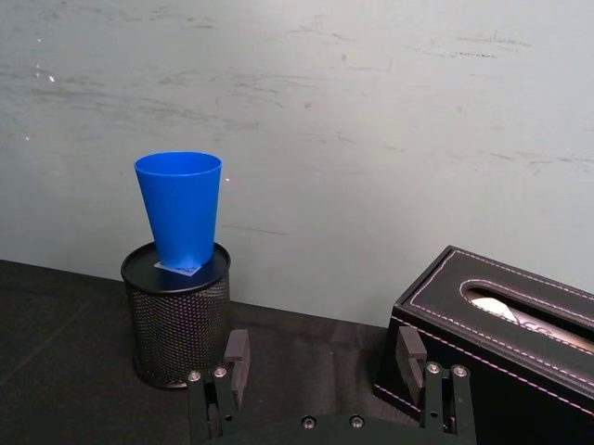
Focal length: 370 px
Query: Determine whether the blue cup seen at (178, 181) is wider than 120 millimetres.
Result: no
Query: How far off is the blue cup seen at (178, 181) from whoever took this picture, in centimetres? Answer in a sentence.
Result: Measured from the camera, the blue cup seen at (178, 181) is 25 centimetres away.
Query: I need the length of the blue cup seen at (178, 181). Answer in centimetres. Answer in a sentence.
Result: A ruler laid along the blue cup seen at (178, 181) would read about 9 centimetres.
